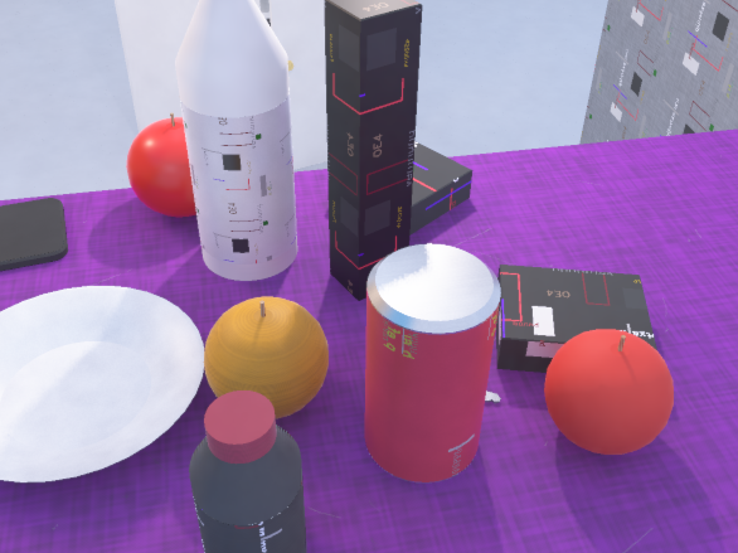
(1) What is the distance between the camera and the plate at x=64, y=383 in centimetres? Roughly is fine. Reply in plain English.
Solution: The plate at x=64, y=383 is at a depth of 51 cm.
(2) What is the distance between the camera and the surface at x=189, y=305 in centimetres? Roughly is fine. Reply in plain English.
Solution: The surface at x=189, y=305 is at a depth of 57 cm.
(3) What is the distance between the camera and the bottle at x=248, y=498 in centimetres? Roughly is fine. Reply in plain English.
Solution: The bottle at x=248, y=498 is at a depth of 36 cm.
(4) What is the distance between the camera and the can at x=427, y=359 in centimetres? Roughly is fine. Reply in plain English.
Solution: The can at x=427, y=359 is at a depth of 39 cm.
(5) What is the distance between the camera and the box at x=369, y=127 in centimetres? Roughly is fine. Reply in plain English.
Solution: The box at x=369, y=127 is at a depth of 49 cm.
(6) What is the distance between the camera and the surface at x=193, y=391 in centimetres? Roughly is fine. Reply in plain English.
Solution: The surface at x=193, y=391 is at a depth of 48 cm.
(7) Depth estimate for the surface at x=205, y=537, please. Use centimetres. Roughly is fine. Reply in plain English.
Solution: The camera sees the surface at x=205, y=537 at a depth of 39 cm.
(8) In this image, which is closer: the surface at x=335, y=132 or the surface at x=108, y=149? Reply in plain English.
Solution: Comparing how far the surface at x=335, y=132 and the surface at x=108, y=149 are from the camera, the nearer is the surface at x=335, y=132.
